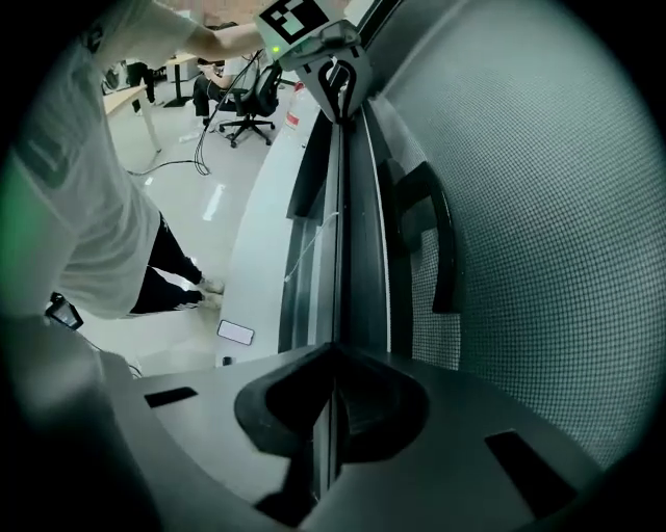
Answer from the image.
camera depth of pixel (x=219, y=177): 110cm
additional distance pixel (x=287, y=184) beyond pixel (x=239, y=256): 17cm
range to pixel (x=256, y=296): 71cm
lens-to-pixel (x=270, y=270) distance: 77cm
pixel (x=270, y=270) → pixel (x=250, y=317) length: 25cm
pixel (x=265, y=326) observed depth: 69cm
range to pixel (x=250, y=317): 68cm
